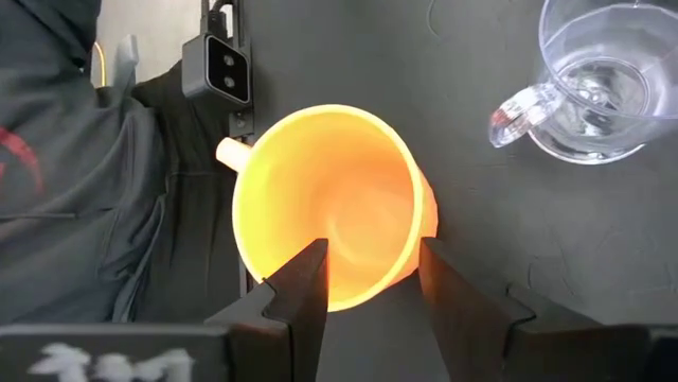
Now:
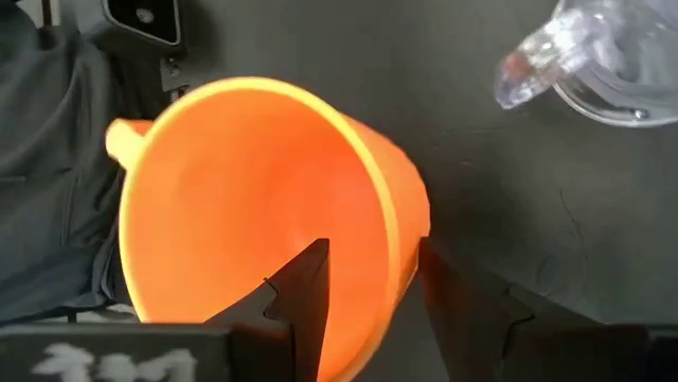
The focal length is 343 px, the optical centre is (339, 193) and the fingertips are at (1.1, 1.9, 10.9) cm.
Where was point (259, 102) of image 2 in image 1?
[329, 125]
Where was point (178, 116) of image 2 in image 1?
[274, 134]
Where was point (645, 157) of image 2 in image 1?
[600, 186]
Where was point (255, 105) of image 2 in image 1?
[326, 128]
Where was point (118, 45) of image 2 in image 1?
[206, 103]
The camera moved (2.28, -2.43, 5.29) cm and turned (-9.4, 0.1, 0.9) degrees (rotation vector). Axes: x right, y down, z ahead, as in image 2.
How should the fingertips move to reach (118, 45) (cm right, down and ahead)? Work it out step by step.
Match in image 1: (206, 103)
Lens distortion: small
With the camera's turn undone = (206, 103) rotated by (9.4, -0.1, -0.9) degrees = (195, 42)
Shift in x = 195 − 118 = 77 px
Pixels from centre = 195 − 339 = -144 px
Depth = (focal length × move right − pixels from centre × move ahead) ÷ shift = (343 × 2.28 − (-144) × 5.29) ÷ 77 = (782.04 − (-761.76)) ÷ 77 = 1543.8 ÷ 77 = 20.0 cm
Right of the camera ≈ -13.1 cm
Down from the camera ≈ -8.8 cm
From the fingertips = (right, down, depth) − fingertips = (-13.1, -8.8, 20.0) − (1.1, 1.9, 10.9) = (-14.2, -10.7, 9.1) cm
Would the fingertips close on that exact spot? no
